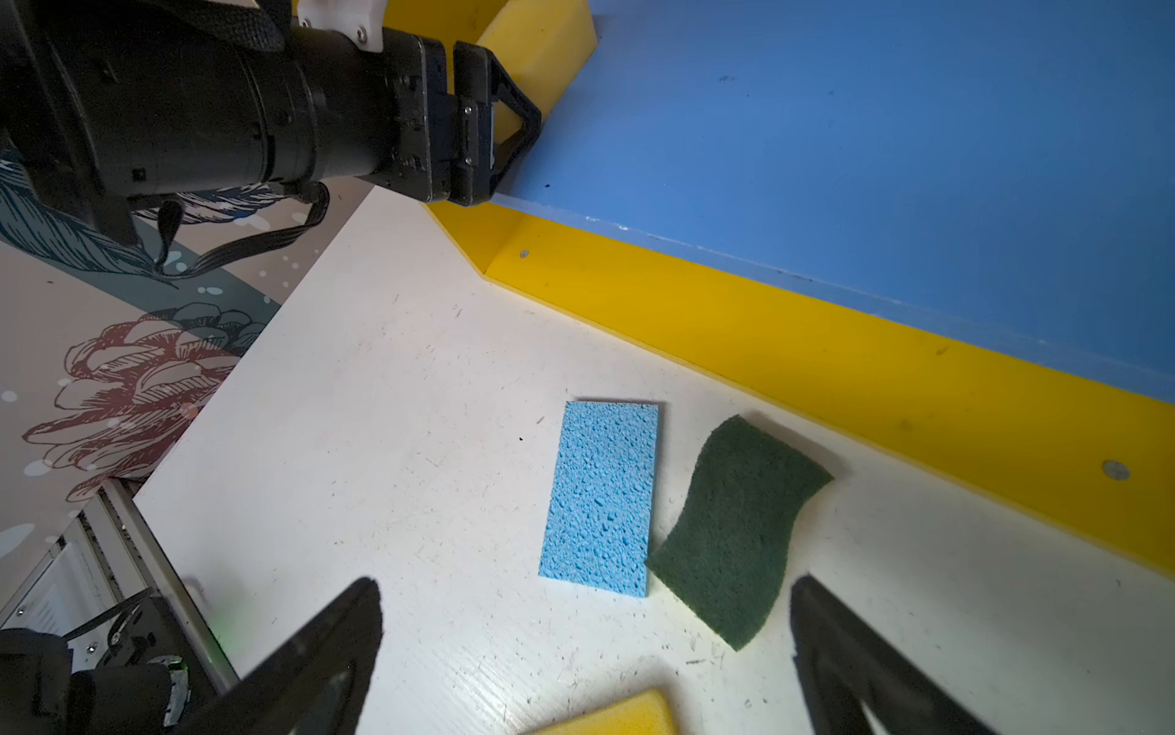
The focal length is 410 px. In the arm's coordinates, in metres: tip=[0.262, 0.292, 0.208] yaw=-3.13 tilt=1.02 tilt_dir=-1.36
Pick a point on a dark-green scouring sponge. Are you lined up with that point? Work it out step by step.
Dark-green scouring sponge: pixel (719, 560)
Going straight down, the gripper lands at: (682, 612)
Error right in the picture ≈ 0.027 m
Error up in the picture ≈ 0.025 m
Picture right, in the arm's axes = (cos(yaw), sin(yaw)) = (cos(-3.13), sin(-3.13)) = (-1.000, -0.012)
Picture up, in the arm's axes = (-sin(yaw), cos(yaw)) = (0.012, -1.000)
Move = error right × picture right + error up × picture up = 0.027 × (-1.000, -0.012) + 0.025 × (0.012, -1.000) = (-0.027, -0.025) m
New position = tip + move = (0.262, 0.292) + (-0.027, -0.025) = (0.235, 0.267) m
Distance to move = √((-0.027)² + (-0.025)²) = 0.037 m
Lined up (within 0.02 m)? 0.037 ≥ 0.02, so no
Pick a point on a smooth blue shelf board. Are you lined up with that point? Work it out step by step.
Smooth blue shelf board: pixel (915, 162)
Going straight down, the gripper lands at: (682, 612)
Error right in the picture ≈ 0.132 m
Error up in the picture ≈ 0.155 m
Picture right, in the arm's axes = (cos(yaw), sin(yaw)) = (cos(-3.13), sin(-3.13)) = (-1.000, -0.012)
Picture up, in the arm's axes = (-sin(yaw), cos(yaw)) = (0.012, -1.000)
Move = error right × picture right + error up × picture up = 0.132 × (-1.000, -0.012) + 0.155 × (0.012, -1.000) = (-0.130, -0.157) m
New position = tip + move = (0.262, 0.292) + (-0.130, -0.157) = (0.132, 0.135) m
Distance to move = √((-0.130)² + (-0.157)²) = 0.204 m
Lined up (within 0.02 m)? 0.204 ≥ 0.02, so no
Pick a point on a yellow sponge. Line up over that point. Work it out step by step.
Yellow sponge: pixel (540, 34)
Going straight down, the gripper lands at: (682, 612)
Error right in the picture ≈ -0.039 m
Error up in the picture ≈ 0.298 m
Picture right, in the arm's axes = (cos(yaw), sin(yaw)) = (cos(-3.13), sin(-3.13)) = (-1.000, -0.012)
Picture up, in the arm's axes = (-sin(yaw), cos(yaw)) = (0.012, -1.000)
Move = error right × picture right + error up × picture up = -0.039 × (-1.000, -0.012) + 0.298 × (0.012, -1.000) = (0.043, -0.298) m
New position = tip + move = (0.262, 0.292) + (0.043, -0.298) = (0.305, -0.006) m
Distance to move = √(0.043² + (-0.298)²) = 0.301 m
Lined up to begin with (within 0.02 m)? 0.301 ≥ 0.02, so no
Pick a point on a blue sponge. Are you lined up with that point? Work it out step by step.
Blue sponge: pixel (601, 493)
Going straight down, the gripper lands at: (682, 612)
Error right in the picture ≈ -0.047 m
Error up in the picture ≈ 0.068 m
Picture right, in the arm's axes = (cos(yaw), sin(yaw)) = (cos(-3.13), sin(-3.13)) = (-1.000, -0.012)
Picture up, in the arm's axes = (-sin(yaw), cos(yaw)) = (0.012, -1.000)
Move = error right × picture right + error up × picture up = -0.047 × (-1.000, -0.012) + 0.068 × (0.012, -1.000) = (0.048, -0.067) m
New position = tip + move = (0.262, 0.292) + (0.048, -0.067) = (0.310, 0.225) m
Distance to move = √(0.048² + (-0.067)²) = 0.082 m
Lined up (within 0.02 m)? 0.082 ≥ 0.02, so no
